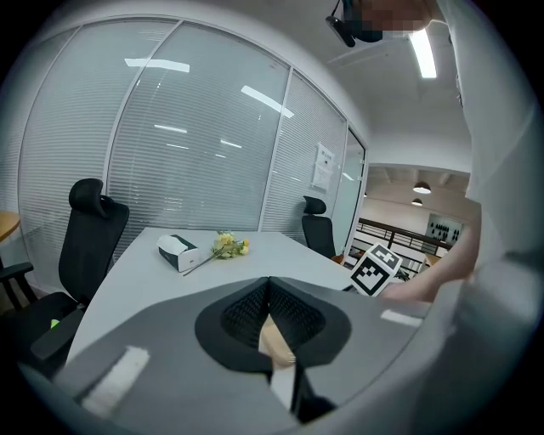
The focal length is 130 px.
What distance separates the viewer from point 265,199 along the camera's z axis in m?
1.009

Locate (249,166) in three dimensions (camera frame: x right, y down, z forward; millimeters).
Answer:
(-144, -357, 888)

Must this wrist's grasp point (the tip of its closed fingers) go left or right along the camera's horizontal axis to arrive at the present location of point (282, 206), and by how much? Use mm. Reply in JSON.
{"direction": "right", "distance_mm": 110}

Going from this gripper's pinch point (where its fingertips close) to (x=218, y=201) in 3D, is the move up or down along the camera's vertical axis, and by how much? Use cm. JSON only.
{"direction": "up", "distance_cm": 15.1}

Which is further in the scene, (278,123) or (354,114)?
(354,114)

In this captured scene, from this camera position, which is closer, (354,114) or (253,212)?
(253,212)

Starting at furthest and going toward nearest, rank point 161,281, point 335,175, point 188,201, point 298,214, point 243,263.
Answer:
point 335,175 → point 298,214 → point 188,201 → point 243,263 → point 161,281

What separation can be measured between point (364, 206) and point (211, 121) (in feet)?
20.820

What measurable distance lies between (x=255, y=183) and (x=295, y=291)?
3.025 feet

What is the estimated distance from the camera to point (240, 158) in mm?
836

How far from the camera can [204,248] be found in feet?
1.857

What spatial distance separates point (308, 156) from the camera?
3.873 ft

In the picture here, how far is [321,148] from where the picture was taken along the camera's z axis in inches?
49.62

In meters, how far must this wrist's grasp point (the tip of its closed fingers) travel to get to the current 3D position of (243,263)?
0.452

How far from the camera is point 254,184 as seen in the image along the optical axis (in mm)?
944

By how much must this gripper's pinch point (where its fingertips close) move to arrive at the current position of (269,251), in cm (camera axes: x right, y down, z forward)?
(-1.0, 14.3, 57.7)

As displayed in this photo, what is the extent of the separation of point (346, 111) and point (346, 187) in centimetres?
116.7

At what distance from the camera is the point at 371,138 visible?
6.744 ft

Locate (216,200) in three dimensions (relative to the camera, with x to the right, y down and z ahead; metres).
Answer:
(-0.355, -0.108, 0.818)

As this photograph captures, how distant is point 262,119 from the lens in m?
0.842

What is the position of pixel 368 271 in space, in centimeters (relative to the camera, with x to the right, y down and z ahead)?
(17.2, 9.6, 18.1)

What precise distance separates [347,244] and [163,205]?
283.2 centimetres

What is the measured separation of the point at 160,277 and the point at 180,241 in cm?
15.1

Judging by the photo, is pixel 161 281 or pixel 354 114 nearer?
pixel 161 281

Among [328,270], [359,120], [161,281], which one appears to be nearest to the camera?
[161,281]

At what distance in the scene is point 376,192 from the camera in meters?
4.460

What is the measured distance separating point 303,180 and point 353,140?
1.472 metres
